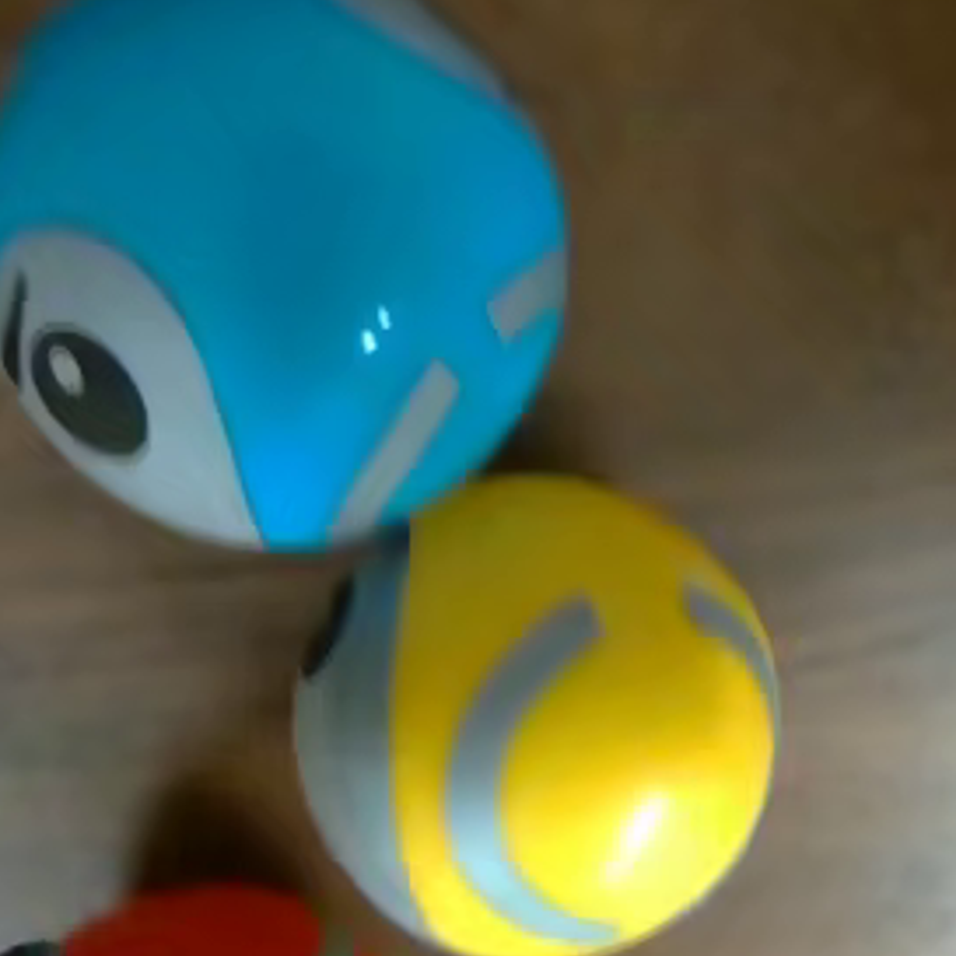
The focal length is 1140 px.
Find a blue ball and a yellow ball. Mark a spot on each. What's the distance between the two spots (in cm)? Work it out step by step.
Blue ball: pixel (264, 208), depth ~ 10.1 cm
Yellow ball: pixel (537, 688), depth ~ 12.0 cm
Offset in the image plane ~ 5.0 cm
Depth offset = 12.0 - 10.1 = 1.9 cm
Straight-line distance = sqrt(offset in the image plane**2 + depth offset**2) = sqrt(5.0**2 + 1.9**2) = 5.3 cm
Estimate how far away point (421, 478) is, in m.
0.121
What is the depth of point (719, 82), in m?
0.155
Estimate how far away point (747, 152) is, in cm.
15.8
